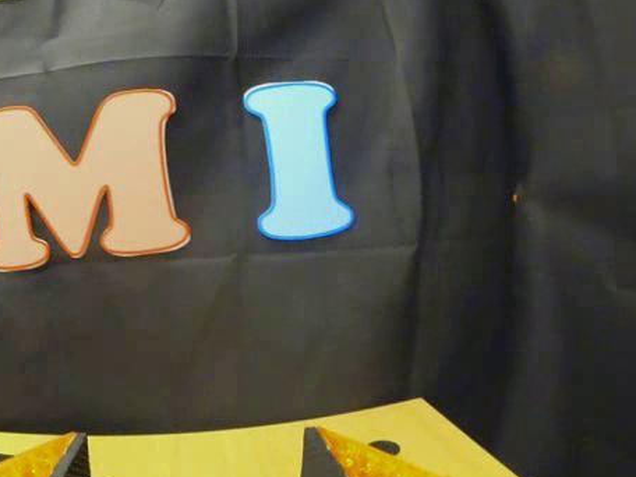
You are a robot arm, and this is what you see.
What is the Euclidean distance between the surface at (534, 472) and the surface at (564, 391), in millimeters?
251 millimeters

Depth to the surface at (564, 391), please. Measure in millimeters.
818 millimeters

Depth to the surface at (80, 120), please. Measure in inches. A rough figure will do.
26 inches

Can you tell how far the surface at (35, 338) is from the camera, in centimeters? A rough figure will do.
64 centimeters

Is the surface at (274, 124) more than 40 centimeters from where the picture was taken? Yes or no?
yes

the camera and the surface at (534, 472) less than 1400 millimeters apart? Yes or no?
yes

